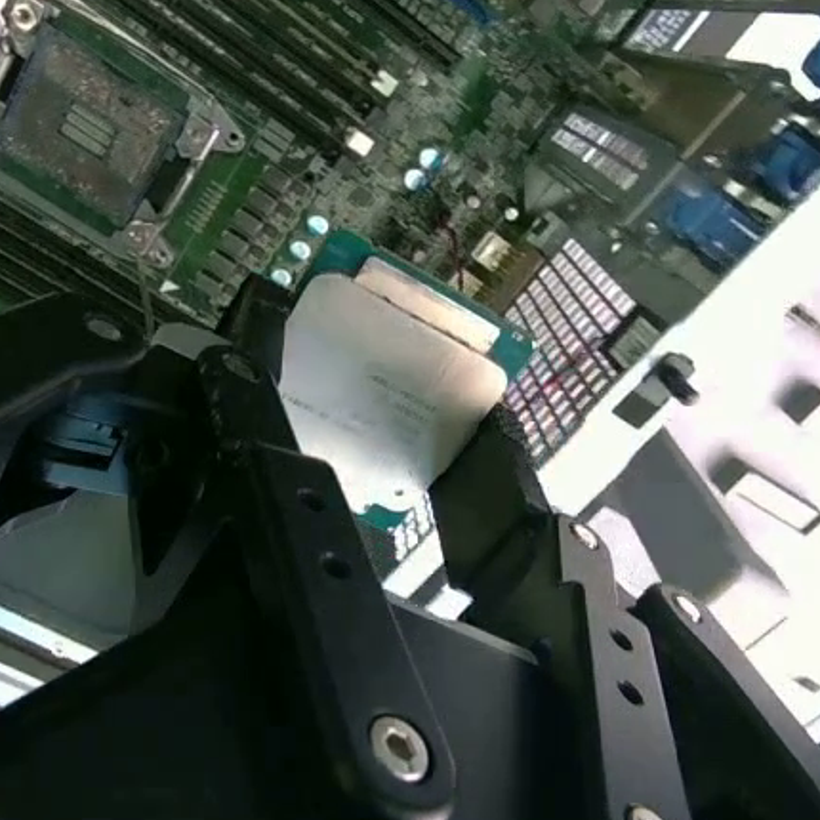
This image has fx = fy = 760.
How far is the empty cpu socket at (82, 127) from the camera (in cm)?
29.9
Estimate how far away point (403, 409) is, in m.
0.147
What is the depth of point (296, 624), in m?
0.071
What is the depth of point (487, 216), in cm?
30.1
